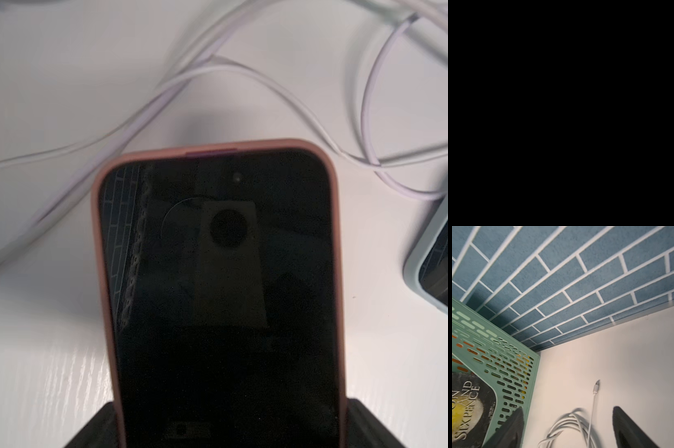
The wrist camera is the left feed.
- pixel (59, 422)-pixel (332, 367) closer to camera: Pixel (332, 367)
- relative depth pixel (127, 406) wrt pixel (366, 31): -0.082 metres
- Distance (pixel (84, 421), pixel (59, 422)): 0.012 metres
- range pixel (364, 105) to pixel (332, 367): 0.142 metres
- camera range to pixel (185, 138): 0.147 metres
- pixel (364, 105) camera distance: 0.161 metres
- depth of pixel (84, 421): 0.136 metres
